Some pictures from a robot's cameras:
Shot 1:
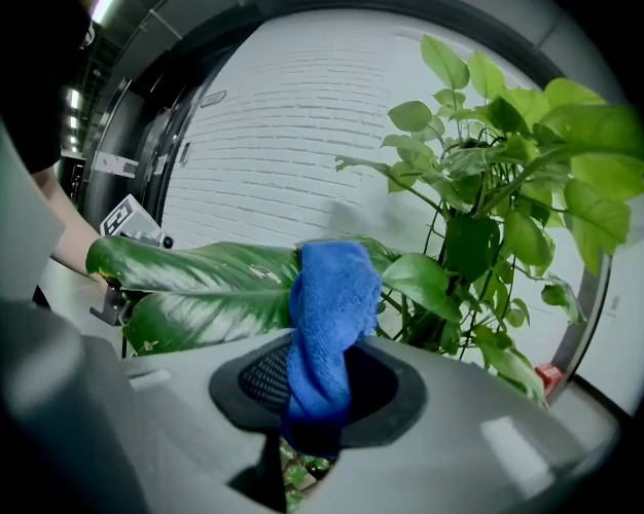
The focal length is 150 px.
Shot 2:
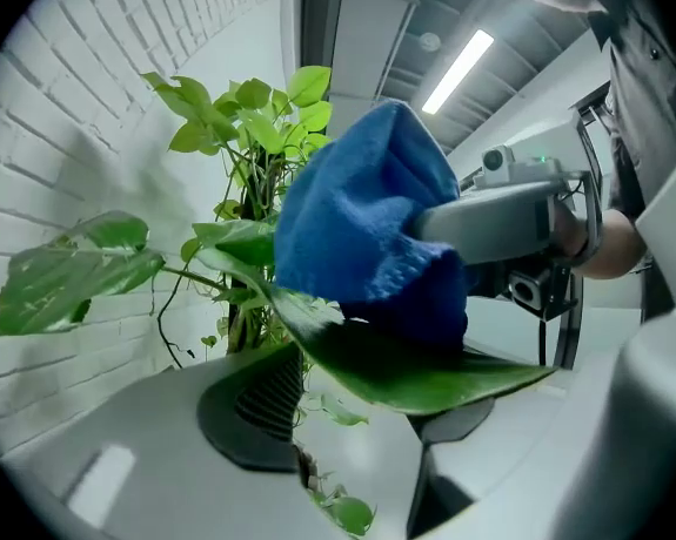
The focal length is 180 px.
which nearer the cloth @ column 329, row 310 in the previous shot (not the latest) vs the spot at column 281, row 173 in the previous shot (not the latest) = cloth @ column 329, row 310 in the previous shot (not the latest)
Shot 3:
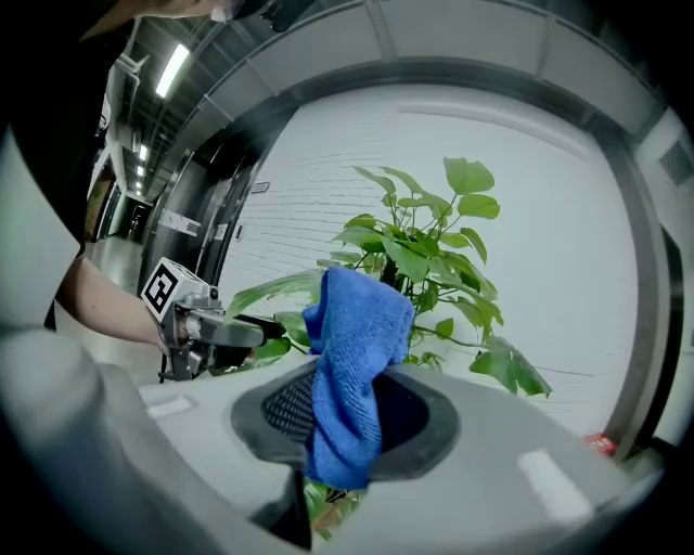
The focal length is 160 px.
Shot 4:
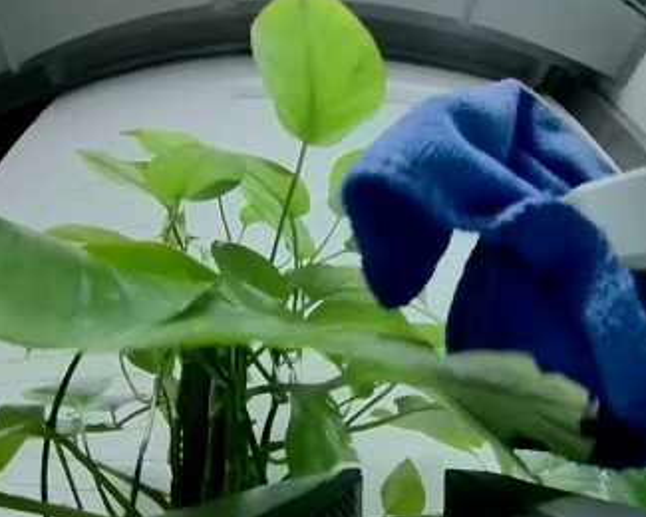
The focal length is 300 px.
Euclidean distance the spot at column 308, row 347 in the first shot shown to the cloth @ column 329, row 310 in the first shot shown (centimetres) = 2.2
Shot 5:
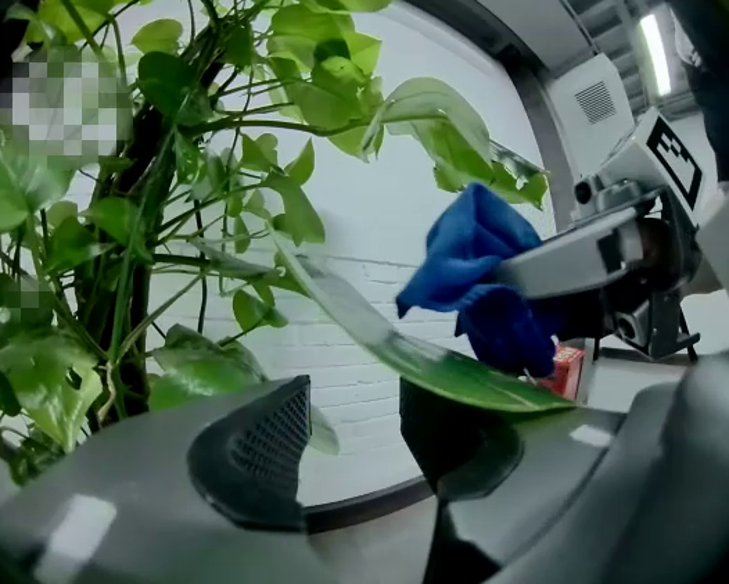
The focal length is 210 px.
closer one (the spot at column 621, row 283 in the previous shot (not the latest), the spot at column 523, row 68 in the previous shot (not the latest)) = spot at column 621, row 283 in the previous shot (not the latest)
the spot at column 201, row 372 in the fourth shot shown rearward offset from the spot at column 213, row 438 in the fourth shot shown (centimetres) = 4.4
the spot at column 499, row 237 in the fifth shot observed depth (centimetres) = 11.7
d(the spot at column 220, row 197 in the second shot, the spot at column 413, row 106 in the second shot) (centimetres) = 253.8
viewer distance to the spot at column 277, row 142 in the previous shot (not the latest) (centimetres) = 116.0
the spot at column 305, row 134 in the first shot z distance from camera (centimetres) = 60.6
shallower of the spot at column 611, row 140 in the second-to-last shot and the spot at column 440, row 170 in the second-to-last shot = spot at column 440, row 170 in the second-to-last shot
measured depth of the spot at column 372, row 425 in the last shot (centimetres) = 64.5
